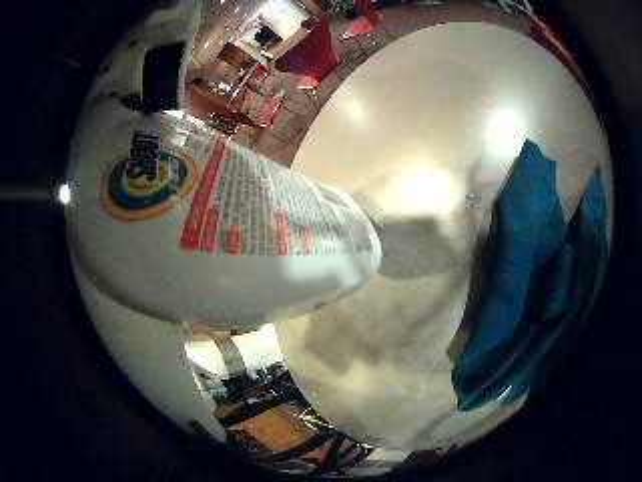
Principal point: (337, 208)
> Find which of point (408, 290) and point (299, 330) lies farther from the camera.
a. point (299, 330)
b. point (408, 290)
a
> Find which of point (273, 149) and point (301, 151) lies farther from the camera.
a. point (273, 149)
b. point (301, 151)
a
> Find which of point (368, 125) and point (342, 328) lies farther from the camera.
a. point (368, 125)
b. point (342, 328)
a
